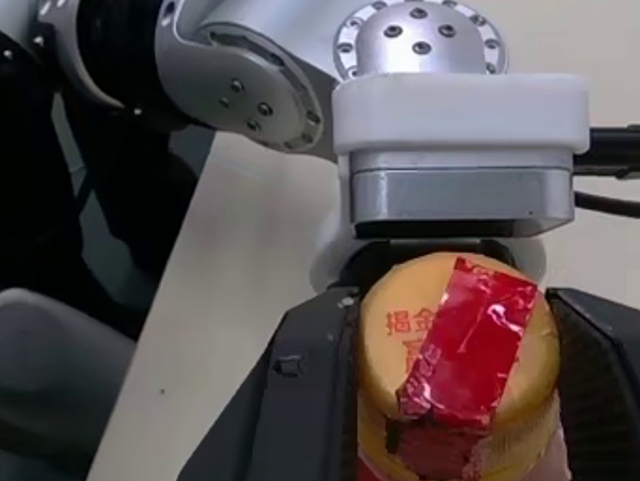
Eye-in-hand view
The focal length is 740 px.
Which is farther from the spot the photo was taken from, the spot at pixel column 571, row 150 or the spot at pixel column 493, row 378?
the spot at pixel column 571, row 150

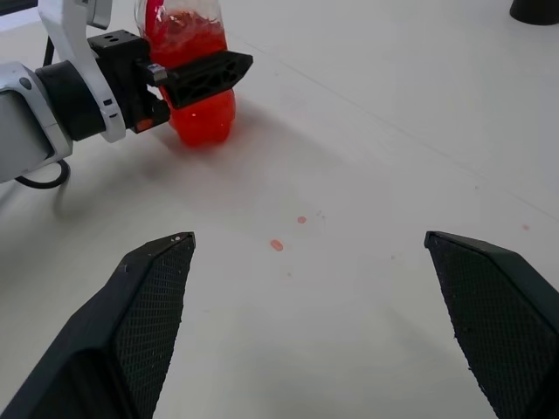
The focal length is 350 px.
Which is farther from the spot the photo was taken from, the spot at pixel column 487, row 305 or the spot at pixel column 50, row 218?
the spot at pixel column 50, row 218

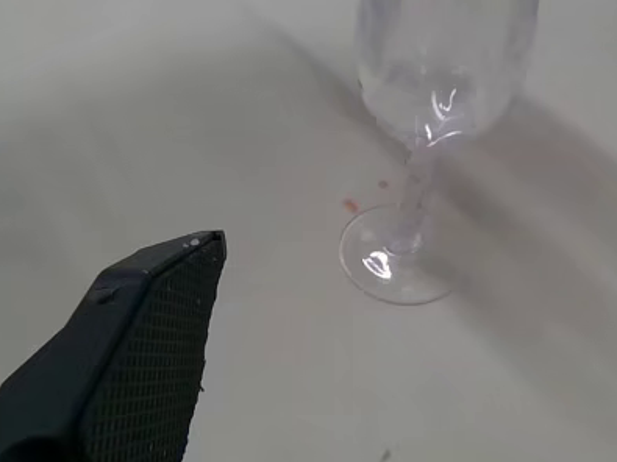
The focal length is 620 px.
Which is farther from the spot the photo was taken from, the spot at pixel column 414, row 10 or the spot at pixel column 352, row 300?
the spot at pixel column 352, row 300

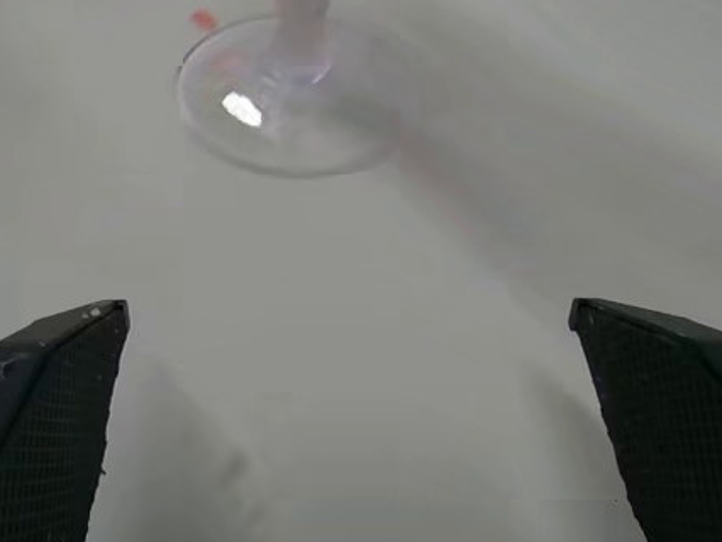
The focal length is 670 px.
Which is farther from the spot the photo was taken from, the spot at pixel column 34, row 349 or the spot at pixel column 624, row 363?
the spot at pixel column 624, row 363

